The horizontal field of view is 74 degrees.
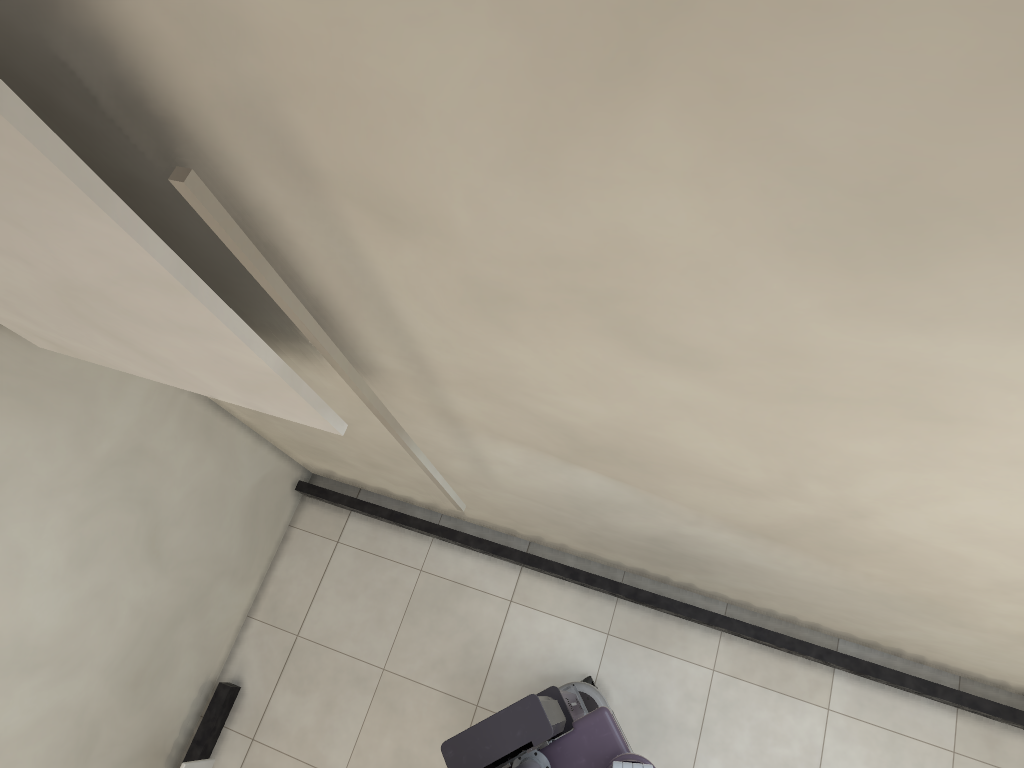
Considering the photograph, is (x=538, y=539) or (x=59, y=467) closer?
(x=59, y=467)

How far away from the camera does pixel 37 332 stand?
4.766ft

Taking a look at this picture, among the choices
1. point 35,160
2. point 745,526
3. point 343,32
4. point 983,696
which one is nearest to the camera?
point 343,32

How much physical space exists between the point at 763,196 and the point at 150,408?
78.06 inches

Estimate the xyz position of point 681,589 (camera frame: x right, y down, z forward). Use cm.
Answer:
(66.0, 80.0, 262.0)

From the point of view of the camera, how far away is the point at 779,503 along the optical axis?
136.5 cm

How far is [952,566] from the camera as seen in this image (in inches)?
53.69

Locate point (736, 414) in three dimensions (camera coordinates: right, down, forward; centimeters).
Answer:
(35.3, 4.8, 105.8)

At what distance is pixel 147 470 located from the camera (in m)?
2.111

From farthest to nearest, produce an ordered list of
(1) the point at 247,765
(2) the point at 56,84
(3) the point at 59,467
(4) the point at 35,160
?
(1) the point at 247,765 → (3) the point at 59,467 → (2) the point at 56,84 → (4) the point at 35,160

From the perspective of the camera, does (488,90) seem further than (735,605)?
No

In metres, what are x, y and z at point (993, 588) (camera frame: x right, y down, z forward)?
(1.003, 0.426, 1.403)

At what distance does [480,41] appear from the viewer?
569 mm

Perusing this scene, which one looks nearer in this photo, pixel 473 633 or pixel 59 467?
pixel 59 467

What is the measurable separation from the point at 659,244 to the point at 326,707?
252.7 cm

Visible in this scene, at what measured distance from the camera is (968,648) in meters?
1.951

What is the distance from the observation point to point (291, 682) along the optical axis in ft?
8.829

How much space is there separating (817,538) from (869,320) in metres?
0.904

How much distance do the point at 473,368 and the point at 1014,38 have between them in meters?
0.929

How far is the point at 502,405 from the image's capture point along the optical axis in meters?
1.382

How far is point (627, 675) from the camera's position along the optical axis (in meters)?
2.521

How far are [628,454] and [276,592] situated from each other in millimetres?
2051

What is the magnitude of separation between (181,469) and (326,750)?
4.006 feet
